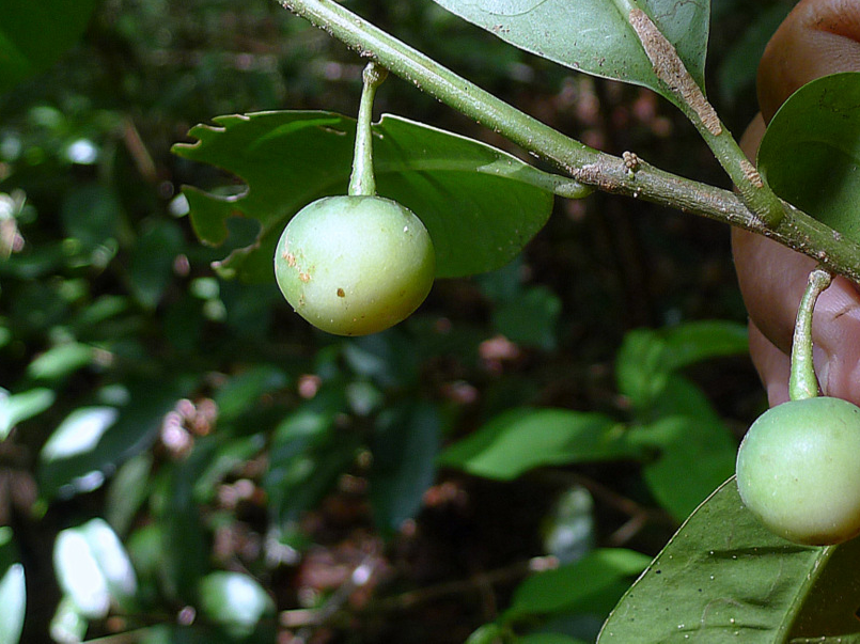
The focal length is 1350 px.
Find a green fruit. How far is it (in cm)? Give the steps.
Location: (354, 264)
Edge pixels: (274, 264), (433, 264)
Span in the image = 433 − 274 = 159 px
Real span ≈ 1.5 cm
Depth = focal length × real span ÷ span in the image = 1350 × 1.5 ÷ 159 = 12.7 cm
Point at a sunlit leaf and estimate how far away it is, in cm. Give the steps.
Location: (403, 170)
Edge pixels: (174, 150), (550, 204)
Span in the image = √((550 − 174)² + (204 − 150)²) = 380 px
Real span ≈ 4.2 cm
Depth = focal length × real span ÷ span in the image = 1350 × 4.2 ÷ 380 = 14.9 cm
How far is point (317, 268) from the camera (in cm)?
12.6
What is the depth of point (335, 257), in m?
0.12
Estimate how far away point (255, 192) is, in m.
0.15
